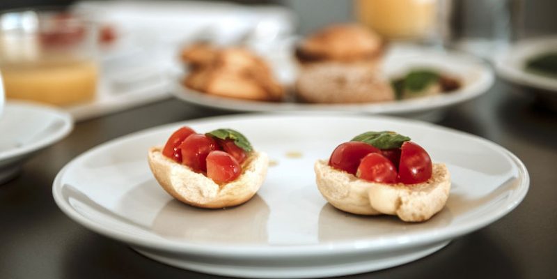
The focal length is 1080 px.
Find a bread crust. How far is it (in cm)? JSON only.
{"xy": [383, 193], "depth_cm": 53.0}
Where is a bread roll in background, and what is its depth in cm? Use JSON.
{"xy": [342, 67], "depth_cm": 86.1}
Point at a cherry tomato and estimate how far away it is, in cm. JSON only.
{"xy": [350, 155], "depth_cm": 56.1}
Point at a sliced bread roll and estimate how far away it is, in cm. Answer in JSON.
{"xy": [205, 185], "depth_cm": 56.2}
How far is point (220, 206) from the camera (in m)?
0.56
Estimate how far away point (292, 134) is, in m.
0.70
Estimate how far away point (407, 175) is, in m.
0.55
